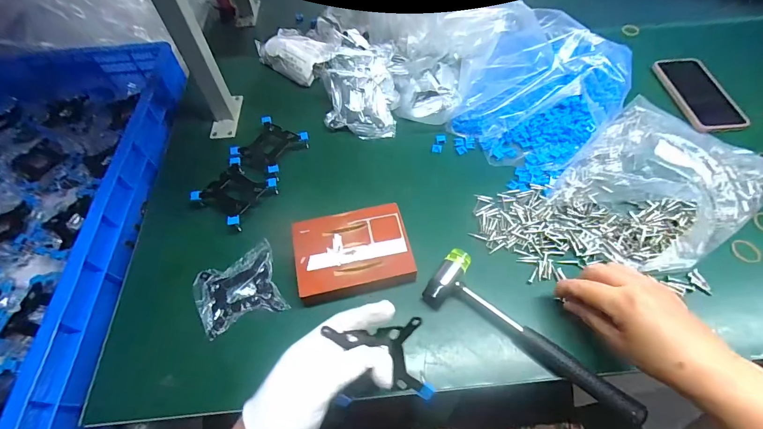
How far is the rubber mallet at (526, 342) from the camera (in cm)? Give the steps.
Edge pixels: (445, 256), (642, 425)
Physical span across the line of sight ≈ 28.6 cm
Span in the image = √((642 - 445)² + (425 - 256)²) = 260 px
Focal length ≈ 360 px
Depth = focal length × physical span / span in the image = 360 × 28.6 / 260 = 39.6 cm
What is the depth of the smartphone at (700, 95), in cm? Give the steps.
Edge pixels: (652, 65), (749, 125)
Physical span across the line of sight ≈ 18.7 cm
Span in the image = √((749 - 652)² + (125 - 65)²) = 114 px
Depth = focal length × physical span / span in the image = 360 × 18.7 / 114 = 59.1 cm
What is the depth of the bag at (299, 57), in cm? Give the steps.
Edge pixels: (255, 42), (315, 76)
Physical span across the line of sight ≈ 12.6 cm
Span in the image = √((315 - 255)² + (76 - 42)²) = 69 px
Depth = focal length × physical span / span in the image = 360 × 12.6 / 69 = 65.7 cm
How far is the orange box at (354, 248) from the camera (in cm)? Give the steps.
Edge pixels: (294, 266), (409, 241)
Physical span across the line of sight ≈ 14.4 cm
Span in the image = √((409 - 294)² + (266 - 241)²) = 118 px
Depth = focal length × physical span / span in the image = 360 × 14.4 / 118 = 43.9 cm
